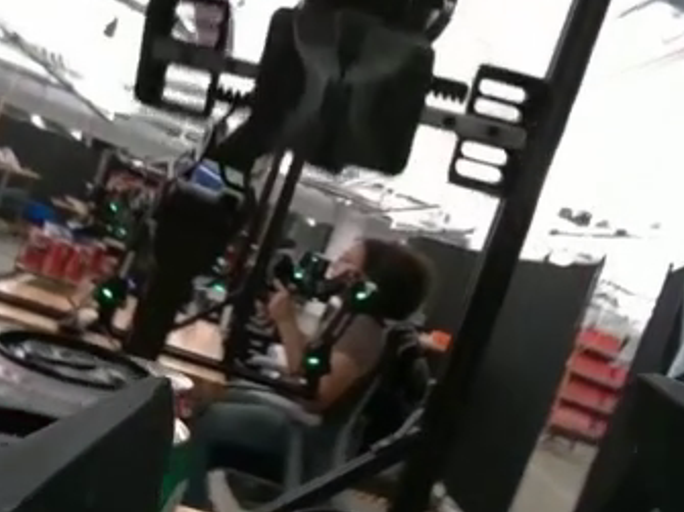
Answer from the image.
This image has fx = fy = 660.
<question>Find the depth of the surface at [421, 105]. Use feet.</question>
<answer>around 1.0 ft</answer>
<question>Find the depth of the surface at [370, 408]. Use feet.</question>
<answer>around 7.0 ft</answer>
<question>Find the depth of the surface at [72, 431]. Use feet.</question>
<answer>around 0.3 ft</answer>
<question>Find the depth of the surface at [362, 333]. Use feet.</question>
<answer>around 6.9 ft</answer>
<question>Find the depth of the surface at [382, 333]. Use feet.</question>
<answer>around 6.9 ft</answer>
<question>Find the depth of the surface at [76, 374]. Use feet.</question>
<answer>around 0.7 ft</answer>
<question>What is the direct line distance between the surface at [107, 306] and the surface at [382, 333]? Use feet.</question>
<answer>around 2.7 ft</answer>
